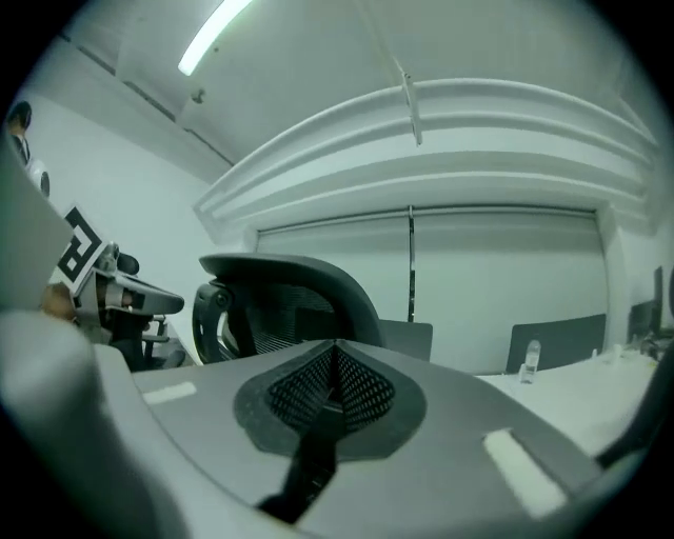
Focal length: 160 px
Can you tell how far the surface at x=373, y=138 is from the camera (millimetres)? 757
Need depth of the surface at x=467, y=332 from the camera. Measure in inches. 30.4
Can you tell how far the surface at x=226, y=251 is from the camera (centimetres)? 178.9
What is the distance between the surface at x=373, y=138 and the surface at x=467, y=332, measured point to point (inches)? 50.2
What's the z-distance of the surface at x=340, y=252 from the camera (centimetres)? 128.3
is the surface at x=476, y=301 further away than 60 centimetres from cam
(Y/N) Y
